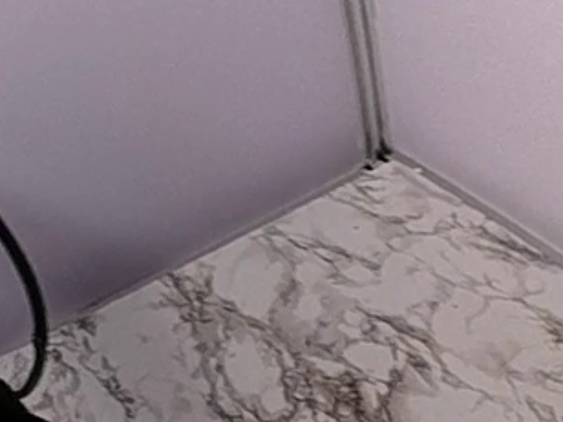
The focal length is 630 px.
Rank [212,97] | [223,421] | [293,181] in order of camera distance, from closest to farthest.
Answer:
[223,421] → [212,97] → [293,181]

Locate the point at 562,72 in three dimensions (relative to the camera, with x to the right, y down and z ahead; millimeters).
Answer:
(288, -142, 593)

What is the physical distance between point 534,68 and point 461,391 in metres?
0.336

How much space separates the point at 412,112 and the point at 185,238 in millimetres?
354

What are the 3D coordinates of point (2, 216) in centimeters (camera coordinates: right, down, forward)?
(-32.1, 0.3, 68.1)

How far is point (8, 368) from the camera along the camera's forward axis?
67.2 cm

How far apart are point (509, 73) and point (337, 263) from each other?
0.958 feet

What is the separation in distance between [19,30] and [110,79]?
122mm

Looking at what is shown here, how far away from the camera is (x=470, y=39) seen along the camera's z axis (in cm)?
69.0

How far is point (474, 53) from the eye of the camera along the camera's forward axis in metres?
0.695

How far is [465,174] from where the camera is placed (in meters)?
0.803

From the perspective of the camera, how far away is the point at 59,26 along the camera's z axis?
24.99 inches

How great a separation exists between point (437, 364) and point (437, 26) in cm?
39.5

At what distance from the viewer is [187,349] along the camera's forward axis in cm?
65.6

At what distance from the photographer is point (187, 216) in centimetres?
82.3

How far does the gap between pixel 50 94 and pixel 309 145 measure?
0.374 metres

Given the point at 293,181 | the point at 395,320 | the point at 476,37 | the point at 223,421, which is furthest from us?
the point at 293,181

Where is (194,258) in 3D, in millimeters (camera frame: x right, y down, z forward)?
(-111, 61, 798)

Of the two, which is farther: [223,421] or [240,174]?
[240,174]

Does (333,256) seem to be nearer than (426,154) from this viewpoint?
Yes

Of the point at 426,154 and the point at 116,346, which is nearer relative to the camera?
the point at 116,346

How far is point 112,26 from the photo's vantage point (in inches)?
26.31

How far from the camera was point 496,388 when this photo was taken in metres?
0.547
